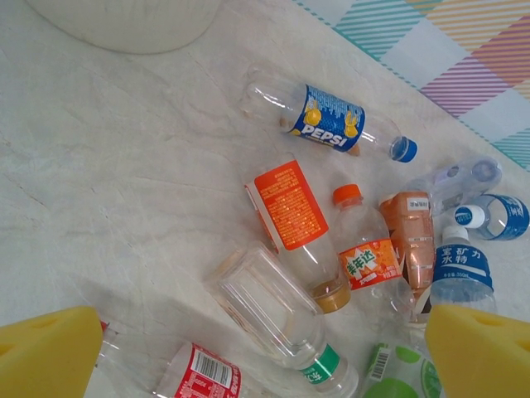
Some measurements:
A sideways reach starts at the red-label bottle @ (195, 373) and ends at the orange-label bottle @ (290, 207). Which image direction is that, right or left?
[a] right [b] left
a
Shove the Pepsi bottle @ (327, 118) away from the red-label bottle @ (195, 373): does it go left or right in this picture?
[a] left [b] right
b
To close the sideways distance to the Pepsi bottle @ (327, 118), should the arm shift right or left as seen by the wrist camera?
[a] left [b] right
b
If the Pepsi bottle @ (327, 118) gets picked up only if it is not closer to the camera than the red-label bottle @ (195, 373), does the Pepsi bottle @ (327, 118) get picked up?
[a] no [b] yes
b
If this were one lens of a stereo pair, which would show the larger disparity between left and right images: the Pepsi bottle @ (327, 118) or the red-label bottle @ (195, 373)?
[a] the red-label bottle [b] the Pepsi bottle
a
